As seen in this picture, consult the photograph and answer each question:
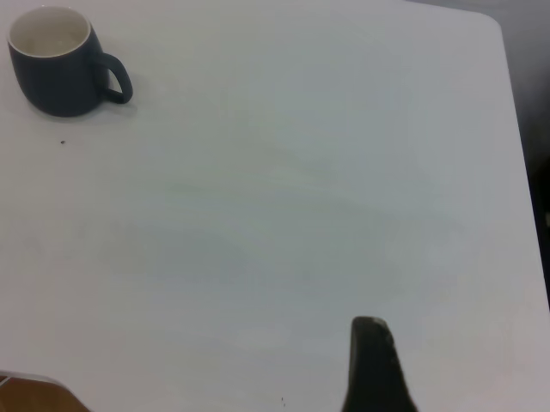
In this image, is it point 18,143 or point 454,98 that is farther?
point 454,98

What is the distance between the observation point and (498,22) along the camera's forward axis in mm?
780

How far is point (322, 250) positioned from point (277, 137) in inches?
5.80

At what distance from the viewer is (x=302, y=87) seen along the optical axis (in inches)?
25.02

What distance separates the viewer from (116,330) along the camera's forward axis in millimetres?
471

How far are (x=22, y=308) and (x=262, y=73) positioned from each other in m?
0.37

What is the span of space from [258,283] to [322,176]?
146mm

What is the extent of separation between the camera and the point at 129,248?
1.678ft

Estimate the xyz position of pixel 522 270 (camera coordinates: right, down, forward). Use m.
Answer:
(0.254, 0.061, 0.533)

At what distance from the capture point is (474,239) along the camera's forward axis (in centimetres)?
54.7

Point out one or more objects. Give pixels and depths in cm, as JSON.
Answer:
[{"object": "grey cup", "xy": [60, 69], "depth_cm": 52.3}]

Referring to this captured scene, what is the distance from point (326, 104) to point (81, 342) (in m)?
0.38

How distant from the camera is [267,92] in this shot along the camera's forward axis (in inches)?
24.69

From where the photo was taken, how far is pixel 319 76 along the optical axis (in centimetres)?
64.7

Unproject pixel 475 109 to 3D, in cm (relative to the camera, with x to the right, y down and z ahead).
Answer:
(24.9, -12.3, 63.9)

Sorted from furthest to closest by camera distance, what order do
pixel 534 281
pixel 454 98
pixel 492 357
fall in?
pixel 454 98
pixel 534 281
pixel 492 357

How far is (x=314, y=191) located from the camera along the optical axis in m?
0.56

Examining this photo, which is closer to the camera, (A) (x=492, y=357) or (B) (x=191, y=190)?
(A) (x=492, y=357)
